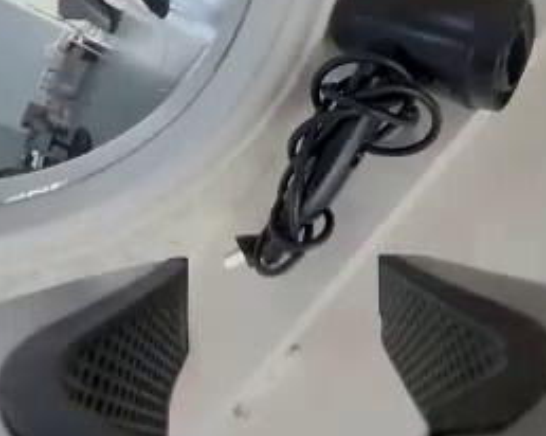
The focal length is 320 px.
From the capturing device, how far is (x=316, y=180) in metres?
0.203

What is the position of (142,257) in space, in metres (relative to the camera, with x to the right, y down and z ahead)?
(-0.126, 0.043, 0.314)

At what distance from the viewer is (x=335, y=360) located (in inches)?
11.88

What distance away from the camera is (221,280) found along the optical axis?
1.086 ft

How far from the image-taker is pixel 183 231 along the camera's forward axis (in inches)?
12.53

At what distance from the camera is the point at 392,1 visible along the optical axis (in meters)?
0.164

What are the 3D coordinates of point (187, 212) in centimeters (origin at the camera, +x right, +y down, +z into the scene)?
(-8.0, -0.3, 30.2)

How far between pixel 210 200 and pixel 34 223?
5.93 inches

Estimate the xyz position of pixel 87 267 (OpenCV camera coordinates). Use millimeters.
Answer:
(-167, 54, 283)

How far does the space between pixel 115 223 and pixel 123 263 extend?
2.68 inches

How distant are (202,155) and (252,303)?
150 mm

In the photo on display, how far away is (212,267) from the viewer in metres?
0.338

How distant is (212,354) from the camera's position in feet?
1.113

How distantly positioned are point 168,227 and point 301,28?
0.215m

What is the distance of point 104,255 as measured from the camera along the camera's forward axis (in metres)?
0.281

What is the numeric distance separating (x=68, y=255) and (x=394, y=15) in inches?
12.32

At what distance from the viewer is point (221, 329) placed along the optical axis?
1.090 ft

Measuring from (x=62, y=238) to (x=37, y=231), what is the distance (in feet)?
0.068
